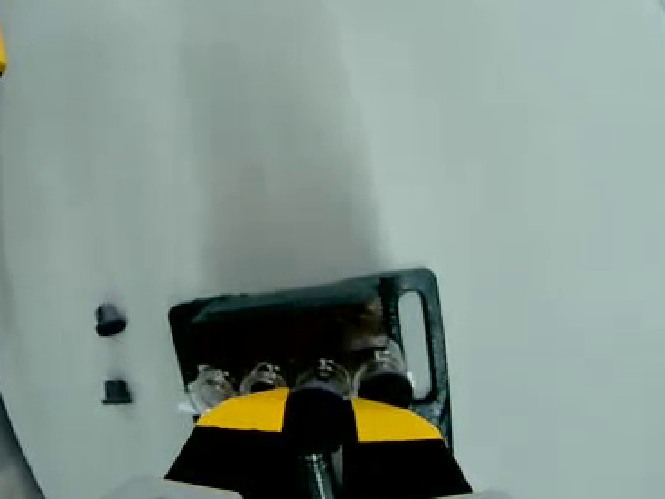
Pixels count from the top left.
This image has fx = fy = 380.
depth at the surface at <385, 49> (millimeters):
178
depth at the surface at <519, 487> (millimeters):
189
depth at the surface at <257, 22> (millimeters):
180
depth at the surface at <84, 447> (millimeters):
201
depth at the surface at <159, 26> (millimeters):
183
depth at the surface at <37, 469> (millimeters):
206
